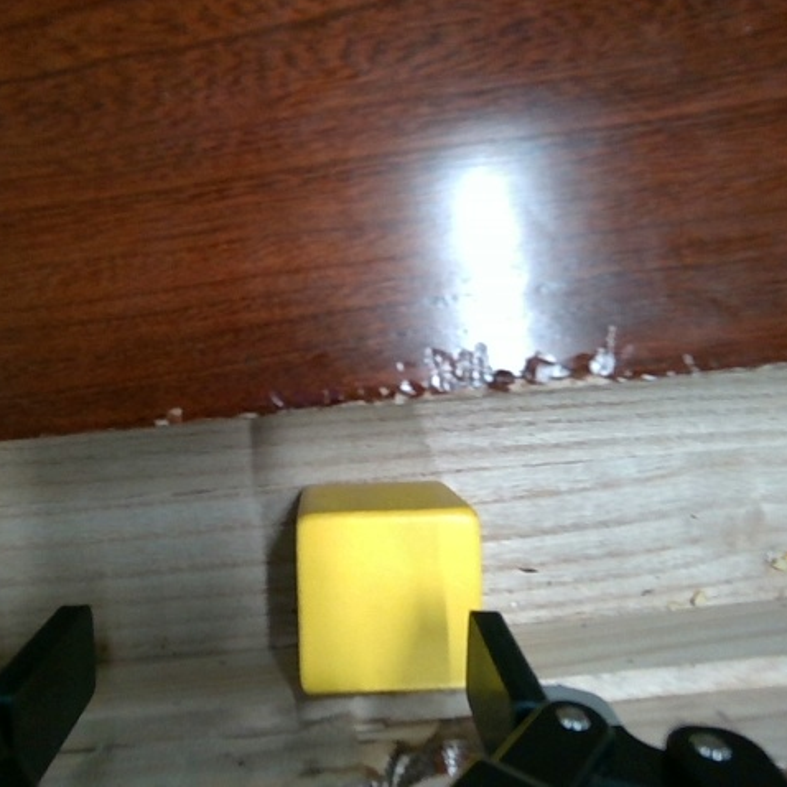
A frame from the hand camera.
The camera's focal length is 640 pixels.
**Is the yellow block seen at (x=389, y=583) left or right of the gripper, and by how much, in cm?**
Something like 3 cm to the right.

